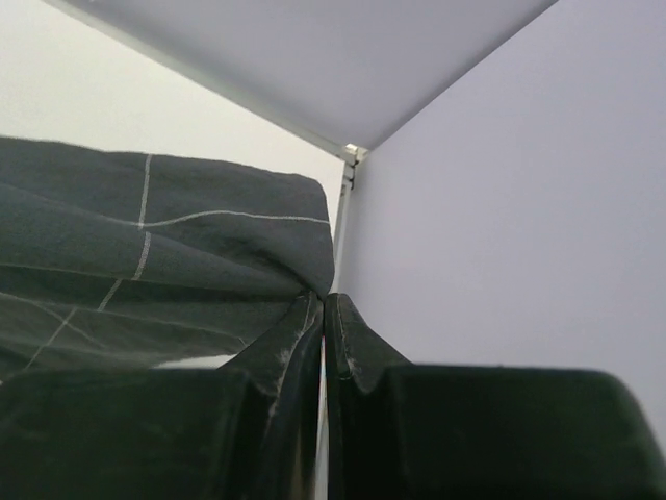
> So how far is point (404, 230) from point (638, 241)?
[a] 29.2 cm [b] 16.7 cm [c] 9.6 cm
a
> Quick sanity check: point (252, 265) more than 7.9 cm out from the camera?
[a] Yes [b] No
a
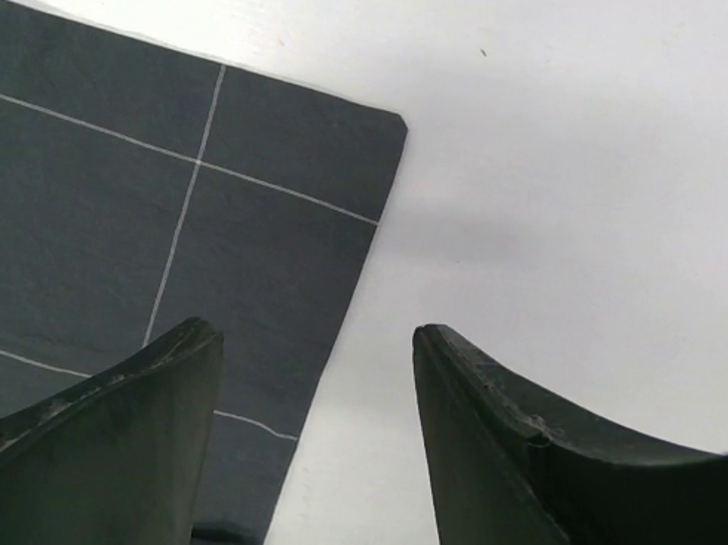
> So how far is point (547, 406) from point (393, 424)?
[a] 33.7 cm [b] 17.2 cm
b
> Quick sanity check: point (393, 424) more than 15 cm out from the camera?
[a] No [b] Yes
b
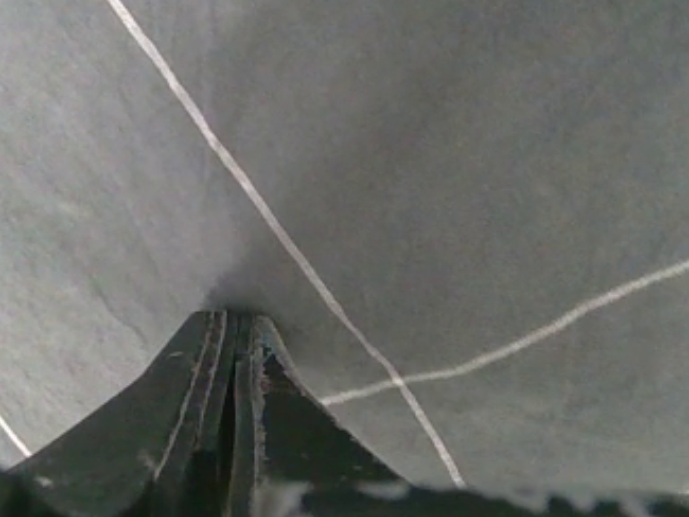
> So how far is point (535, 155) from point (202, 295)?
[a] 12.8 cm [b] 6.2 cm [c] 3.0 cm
b
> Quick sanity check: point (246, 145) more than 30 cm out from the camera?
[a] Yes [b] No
b
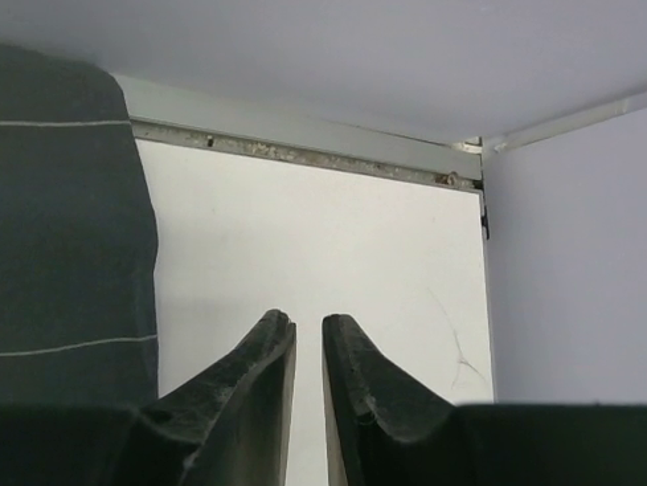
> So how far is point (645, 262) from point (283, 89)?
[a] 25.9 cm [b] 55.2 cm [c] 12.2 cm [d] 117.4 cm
a
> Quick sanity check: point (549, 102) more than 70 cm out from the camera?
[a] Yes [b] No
b
